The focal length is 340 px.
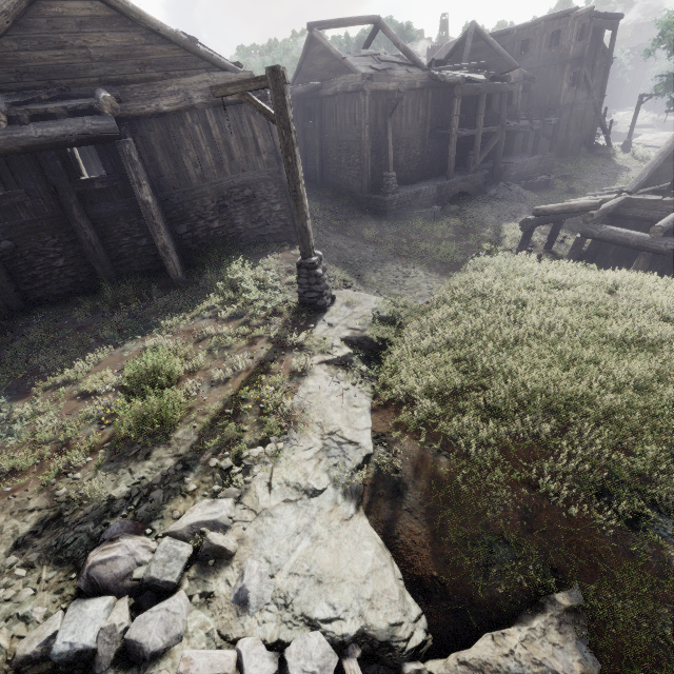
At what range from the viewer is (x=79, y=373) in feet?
22.4

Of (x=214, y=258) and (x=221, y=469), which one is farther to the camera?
(x=214, y=258)

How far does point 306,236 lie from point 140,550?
624 centimetres

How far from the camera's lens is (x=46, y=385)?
22.1 feet

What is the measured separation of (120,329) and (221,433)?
5.44 metres

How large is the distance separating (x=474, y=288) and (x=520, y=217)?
16.7m

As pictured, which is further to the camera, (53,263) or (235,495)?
(53,263)

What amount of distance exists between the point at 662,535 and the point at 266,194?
13364 mm

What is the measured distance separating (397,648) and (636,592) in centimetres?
239

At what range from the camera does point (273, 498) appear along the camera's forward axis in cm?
433

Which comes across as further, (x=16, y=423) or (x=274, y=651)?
(x=16, y=423)

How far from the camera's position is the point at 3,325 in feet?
29.2

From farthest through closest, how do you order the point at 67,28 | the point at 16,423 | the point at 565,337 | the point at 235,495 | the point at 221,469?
the point at 67,28, the point at 16,423, the point at 565,337, the point at 221,469, the point at 235,495

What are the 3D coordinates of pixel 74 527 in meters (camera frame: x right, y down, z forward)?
(-3.25, 2.35, 4.16)

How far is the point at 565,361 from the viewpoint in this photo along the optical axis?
16.2 feet

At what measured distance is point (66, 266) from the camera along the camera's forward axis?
422 inches

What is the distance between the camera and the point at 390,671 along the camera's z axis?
3.42 metres

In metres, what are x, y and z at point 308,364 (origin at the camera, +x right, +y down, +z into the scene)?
(-0.55, 0.53, 6.38)

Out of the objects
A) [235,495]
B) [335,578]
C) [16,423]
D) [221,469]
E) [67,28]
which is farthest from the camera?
[67,28]

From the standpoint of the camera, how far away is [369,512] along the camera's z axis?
177 inches

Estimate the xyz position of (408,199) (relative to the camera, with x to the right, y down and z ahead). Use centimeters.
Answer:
(422, -816, 2000)

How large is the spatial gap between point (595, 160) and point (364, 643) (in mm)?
38251

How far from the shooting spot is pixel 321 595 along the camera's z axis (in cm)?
348
